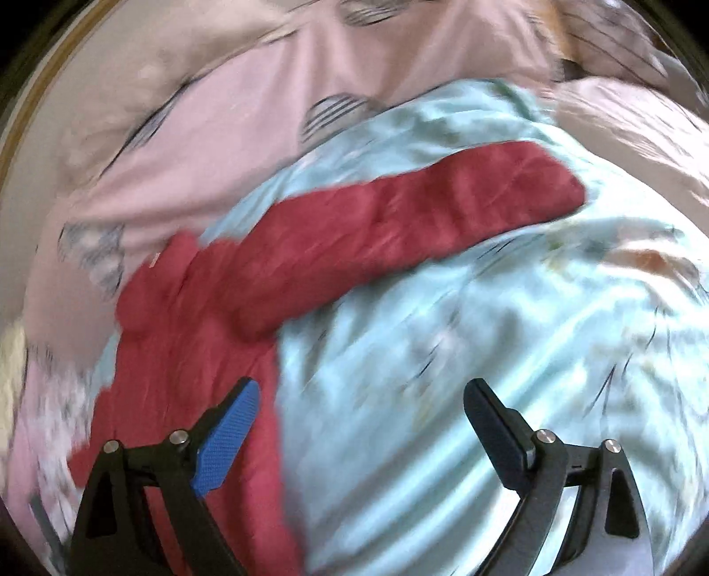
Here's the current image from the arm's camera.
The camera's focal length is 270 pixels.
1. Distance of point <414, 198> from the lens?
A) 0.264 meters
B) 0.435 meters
A
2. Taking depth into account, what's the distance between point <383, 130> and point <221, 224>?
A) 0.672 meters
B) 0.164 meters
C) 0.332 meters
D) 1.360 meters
C
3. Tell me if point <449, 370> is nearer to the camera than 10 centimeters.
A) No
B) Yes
A
